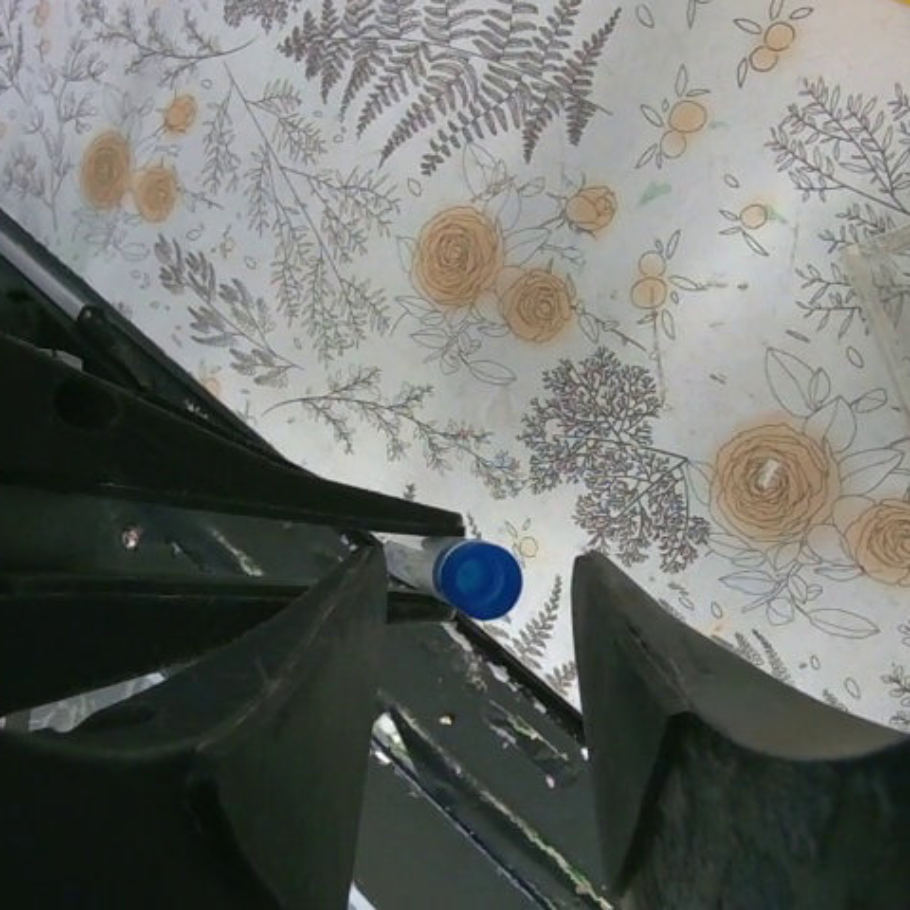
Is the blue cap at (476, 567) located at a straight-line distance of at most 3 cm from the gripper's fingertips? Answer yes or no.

Yes

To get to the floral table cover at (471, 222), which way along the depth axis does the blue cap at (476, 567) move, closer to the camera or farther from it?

Farther

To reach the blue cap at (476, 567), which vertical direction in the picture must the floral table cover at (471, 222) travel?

Down

